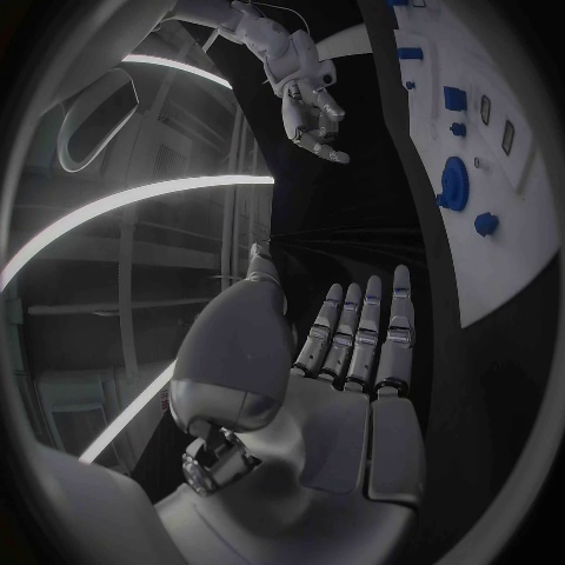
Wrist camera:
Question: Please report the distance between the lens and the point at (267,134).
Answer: 1.20 metres

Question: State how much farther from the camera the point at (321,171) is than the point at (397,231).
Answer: 0.25 metres

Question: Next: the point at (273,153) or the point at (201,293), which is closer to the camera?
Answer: the point at (273,153)

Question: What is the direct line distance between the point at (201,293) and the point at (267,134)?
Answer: 1.91 metres

